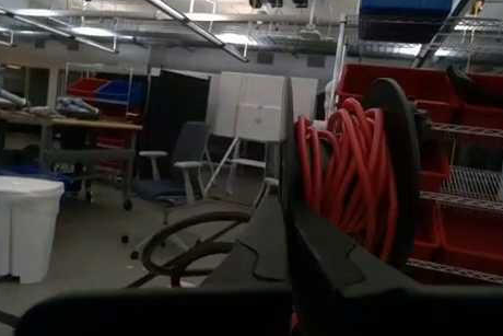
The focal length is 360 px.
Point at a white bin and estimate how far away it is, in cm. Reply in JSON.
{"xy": [20, 200], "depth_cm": 207.8}
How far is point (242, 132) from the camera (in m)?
5.18
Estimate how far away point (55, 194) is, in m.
2.19
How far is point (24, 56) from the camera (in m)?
5.61
